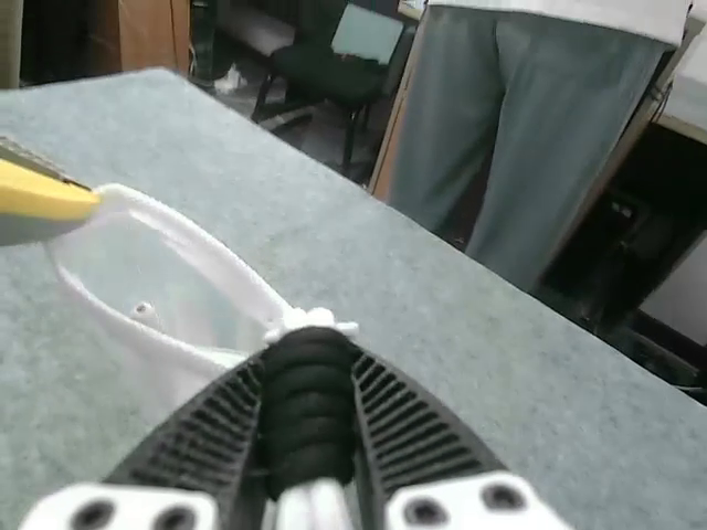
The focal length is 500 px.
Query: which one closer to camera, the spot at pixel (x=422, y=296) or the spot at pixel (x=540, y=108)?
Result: spot at pixel (x=422, y=296)
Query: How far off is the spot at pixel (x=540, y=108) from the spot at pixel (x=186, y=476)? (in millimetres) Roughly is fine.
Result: 771
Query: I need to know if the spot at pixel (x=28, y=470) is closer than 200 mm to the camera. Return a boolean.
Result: false
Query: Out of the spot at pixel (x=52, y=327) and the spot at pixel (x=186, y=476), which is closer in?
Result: spot at pixel (x=186, y=476)
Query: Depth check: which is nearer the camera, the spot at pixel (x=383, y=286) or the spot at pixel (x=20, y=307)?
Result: spot at pixel (x=20, y=307)
